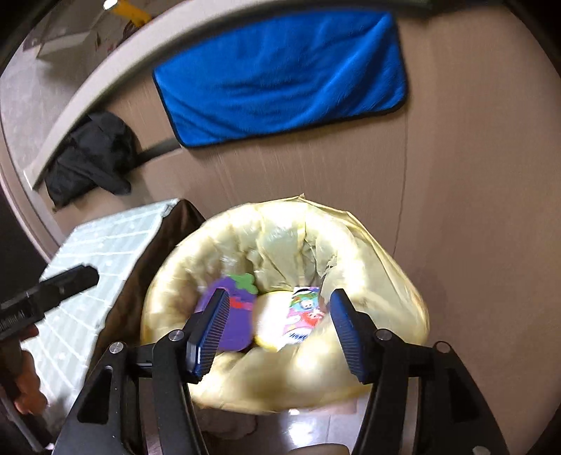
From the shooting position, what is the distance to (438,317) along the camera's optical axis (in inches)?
10.69

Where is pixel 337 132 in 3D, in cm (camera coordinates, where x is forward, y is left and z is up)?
(27.2, -8.2, 14.9)

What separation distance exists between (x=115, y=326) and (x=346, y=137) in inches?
16.38

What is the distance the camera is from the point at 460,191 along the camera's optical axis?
0.659 feet

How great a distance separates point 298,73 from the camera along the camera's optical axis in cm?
21.6

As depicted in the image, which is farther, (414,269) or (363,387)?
(414,269)

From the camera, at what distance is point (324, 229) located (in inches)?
8.95

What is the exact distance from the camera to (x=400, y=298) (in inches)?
5.60

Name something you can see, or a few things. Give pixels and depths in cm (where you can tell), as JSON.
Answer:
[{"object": "purple eggplant-shaped sponge", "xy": [231, 315]}, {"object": "pink cartoon-print tissue pack", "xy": [302, 315], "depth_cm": 24.3}, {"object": "blue towel", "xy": [281, 77], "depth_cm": 22.3}, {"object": "trash bin", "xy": [281, 245], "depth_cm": 26.4}]

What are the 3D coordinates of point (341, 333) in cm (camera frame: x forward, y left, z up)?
(9.4, -3.0, -4.6)

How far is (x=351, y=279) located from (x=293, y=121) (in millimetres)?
219

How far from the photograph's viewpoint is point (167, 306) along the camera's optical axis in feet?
0.650

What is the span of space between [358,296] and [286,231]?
126 millimetres

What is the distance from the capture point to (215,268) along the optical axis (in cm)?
27.5

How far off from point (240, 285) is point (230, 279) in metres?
0.016

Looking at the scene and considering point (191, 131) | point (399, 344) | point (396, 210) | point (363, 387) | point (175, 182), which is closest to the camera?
point (399, 344)

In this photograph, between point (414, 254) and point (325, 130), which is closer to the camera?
point (325, 130)

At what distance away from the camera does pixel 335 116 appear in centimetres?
24.9
